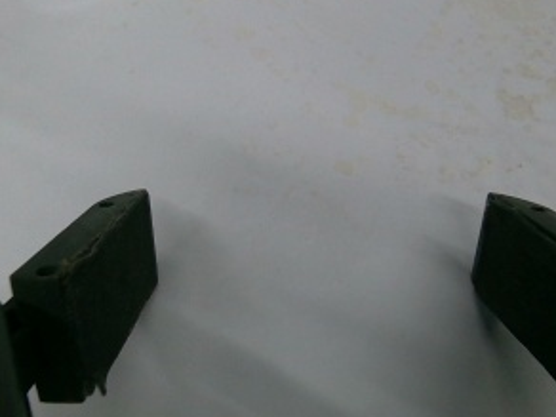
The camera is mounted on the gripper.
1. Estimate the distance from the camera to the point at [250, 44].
0.138 m
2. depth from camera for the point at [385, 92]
0.129 m
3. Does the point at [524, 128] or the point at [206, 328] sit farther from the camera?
The point at [524, 128]
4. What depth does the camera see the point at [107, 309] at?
0.069 m
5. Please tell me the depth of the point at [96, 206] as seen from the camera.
0.081 m
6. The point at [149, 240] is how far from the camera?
0.087 m
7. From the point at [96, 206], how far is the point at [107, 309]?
0.022 m
